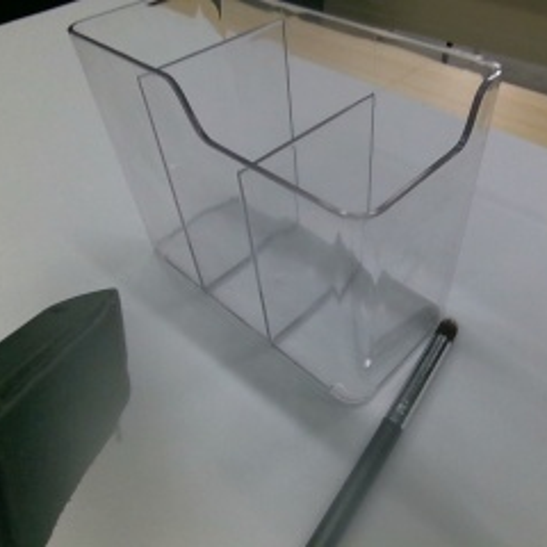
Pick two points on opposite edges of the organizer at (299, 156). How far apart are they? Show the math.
Physical size ≈ 12.9 cm
Opposite edges: (116, 148), (462, 242)
Size in pixels = √((462 - 116)² + (242 - 148)²) = 359 px
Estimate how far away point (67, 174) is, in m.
0.28
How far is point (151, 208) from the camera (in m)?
0.20
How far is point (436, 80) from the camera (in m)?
0.14
